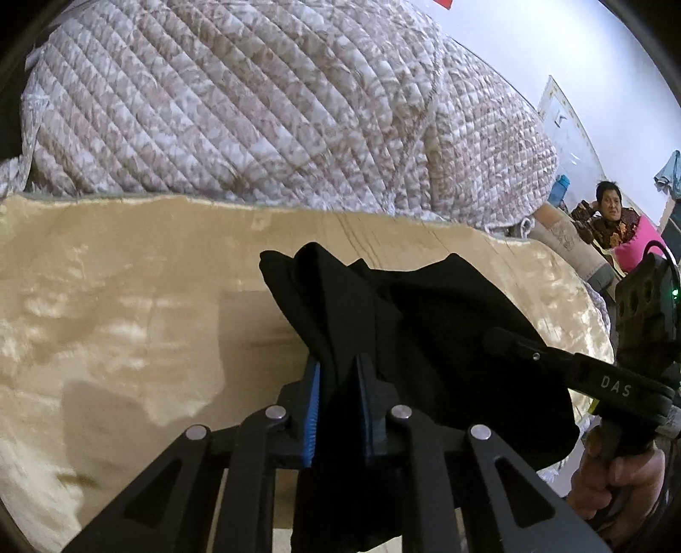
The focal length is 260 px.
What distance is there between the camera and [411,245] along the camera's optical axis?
1.326 ft

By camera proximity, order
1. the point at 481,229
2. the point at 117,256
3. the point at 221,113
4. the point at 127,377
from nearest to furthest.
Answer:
the point at 127,377, the point at 117,256, the point at 221,113, the point at 481,229

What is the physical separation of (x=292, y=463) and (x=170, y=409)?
0.142 m

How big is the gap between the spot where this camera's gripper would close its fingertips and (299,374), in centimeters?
8.5

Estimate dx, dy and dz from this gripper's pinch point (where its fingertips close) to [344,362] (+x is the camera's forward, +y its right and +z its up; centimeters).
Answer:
(-0.9, 0.4, 0.1)

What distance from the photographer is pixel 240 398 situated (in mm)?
172

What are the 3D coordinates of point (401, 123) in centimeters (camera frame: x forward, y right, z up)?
(38.9, 11.6, 30.2)

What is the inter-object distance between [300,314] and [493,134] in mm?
678

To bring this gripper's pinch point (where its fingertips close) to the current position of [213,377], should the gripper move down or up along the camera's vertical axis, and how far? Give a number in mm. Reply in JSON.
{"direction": "down", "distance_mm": 31}

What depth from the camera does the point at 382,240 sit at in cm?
39.3

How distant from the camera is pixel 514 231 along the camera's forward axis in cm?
69.0

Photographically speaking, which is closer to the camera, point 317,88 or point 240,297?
point 240,297

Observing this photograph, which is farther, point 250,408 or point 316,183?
point 316,183

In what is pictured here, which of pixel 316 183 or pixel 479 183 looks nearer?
pixel 316 183

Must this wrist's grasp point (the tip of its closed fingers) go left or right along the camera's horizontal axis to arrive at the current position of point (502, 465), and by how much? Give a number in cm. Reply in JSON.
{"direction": "right", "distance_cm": 4.7}

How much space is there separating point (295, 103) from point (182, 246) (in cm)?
27.5

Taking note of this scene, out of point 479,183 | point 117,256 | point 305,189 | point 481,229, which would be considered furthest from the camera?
point 481,229

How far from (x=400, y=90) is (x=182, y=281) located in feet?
1.423

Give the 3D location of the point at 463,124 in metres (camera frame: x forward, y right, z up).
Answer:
(0.422, 0.269, 0.355)

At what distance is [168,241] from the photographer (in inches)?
10.44

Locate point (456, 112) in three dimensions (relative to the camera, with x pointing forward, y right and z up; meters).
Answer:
(0.397, 0.243, 0.363)

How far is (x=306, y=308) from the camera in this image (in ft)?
0.455

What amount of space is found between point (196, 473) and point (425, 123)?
53.9 cm

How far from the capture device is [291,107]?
33.2cm

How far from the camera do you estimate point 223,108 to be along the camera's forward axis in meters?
0.311

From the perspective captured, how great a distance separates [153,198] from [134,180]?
64mm

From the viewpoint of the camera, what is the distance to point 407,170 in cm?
47.7
